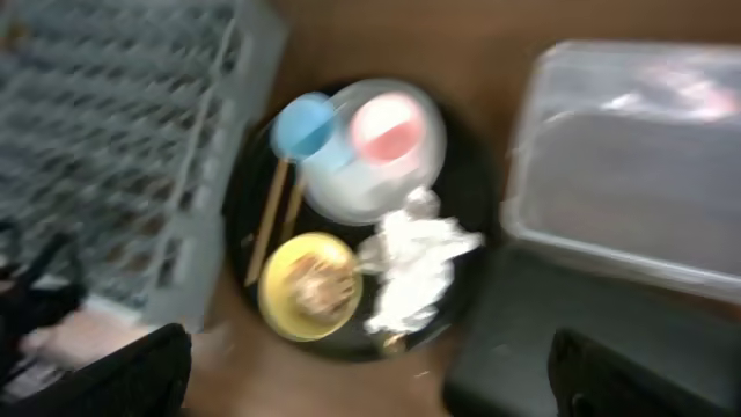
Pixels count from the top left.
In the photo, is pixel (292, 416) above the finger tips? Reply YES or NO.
NO.
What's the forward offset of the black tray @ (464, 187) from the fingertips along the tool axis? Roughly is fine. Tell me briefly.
Around 36 centimetres to go.
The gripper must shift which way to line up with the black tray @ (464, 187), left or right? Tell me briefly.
Right!
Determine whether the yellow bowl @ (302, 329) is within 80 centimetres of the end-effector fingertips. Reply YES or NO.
YES.
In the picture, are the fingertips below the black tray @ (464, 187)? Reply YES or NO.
YES.
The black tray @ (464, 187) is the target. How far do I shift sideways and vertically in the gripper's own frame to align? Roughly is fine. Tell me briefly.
It's 12 centimetres right and 10 centimetres down.
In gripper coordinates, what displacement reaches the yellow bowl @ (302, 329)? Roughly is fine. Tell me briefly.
You'd move 8 centimetres left, 25 centimetres down and 28 centimetres forward.
